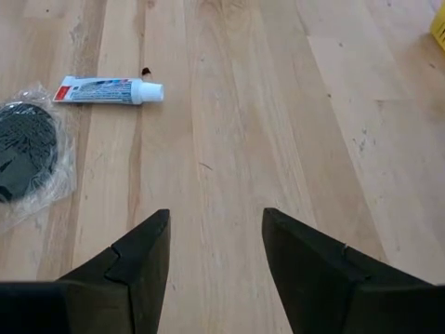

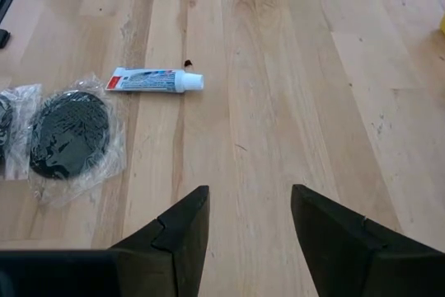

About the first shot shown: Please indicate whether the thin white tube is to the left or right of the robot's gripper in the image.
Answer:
left
